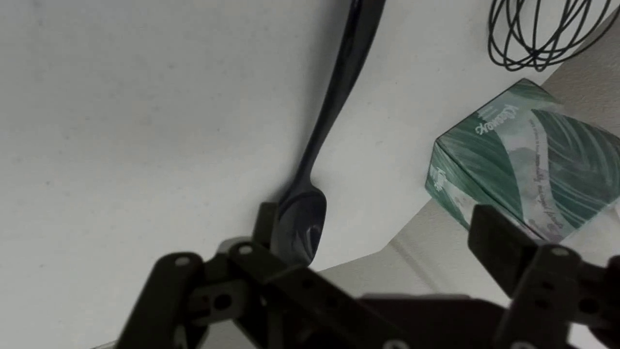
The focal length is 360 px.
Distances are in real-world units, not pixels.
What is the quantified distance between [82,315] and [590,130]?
0.417 meters

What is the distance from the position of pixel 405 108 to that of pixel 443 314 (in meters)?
0.192

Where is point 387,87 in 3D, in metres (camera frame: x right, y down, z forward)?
(0.049, -0.056, 0.225)

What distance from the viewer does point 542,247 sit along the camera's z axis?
12.0 cm

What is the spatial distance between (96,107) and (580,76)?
0.639 meters

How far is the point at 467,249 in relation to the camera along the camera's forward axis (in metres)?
0.642

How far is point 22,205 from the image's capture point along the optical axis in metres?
0.140

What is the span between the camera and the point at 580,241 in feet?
0.960

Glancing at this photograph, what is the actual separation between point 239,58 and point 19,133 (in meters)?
0.081

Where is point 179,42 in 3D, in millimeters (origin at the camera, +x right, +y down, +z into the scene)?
(-47, -48, 128)

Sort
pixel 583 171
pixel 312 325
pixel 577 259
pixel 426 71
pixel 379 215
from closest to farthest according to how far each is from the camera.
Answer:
pixel 312 325 < pixel 577 259 < pixel 426 71 < pixel 583 171 < pixel 379 215

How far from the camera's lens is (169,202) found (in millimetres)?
188

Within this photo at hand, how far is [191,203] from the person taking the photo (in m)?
0.199

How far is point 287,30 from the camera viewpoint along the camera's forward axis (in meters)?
0.150

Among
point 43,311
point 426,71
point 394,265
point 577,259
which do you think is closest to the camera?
point 577,259

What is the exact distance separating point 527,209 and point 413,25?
196 millimetres

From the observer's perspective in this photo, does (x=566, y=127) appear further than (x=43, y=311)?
Yes

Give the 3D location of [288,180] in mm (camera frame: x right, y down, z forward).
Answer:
(-14, 3, 239)

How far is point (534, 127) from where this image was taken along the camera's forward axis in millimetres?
320

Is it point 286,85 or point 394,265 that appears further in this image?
point 394,265

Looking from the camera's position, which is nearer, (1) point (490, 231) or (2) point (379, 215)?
(1) point (490, 231)

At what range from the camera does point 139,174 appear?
16.3 centimetres

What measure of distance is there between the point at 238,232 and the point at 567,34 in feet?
1.116
